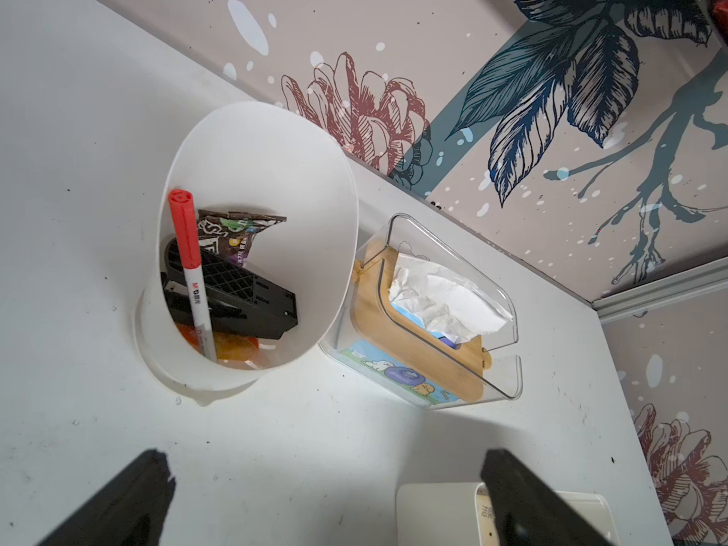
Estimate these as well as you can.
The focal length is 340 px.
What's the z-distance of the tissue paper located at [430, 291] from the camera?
32 centimetres
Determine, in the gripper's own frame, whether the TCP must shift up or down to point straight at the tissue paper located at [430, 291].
down
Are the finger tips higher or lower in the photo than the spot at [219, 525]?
higher
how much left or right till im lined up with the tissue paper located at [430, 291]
right by 10 centimetres
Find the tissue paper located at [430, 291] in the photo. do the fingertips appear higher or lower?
lower
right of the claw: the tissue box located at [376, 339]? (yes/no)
yes
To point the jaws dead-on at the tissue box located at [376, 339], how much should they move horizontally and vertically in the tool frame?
right by 4 centimetres, down by 10 centimetres
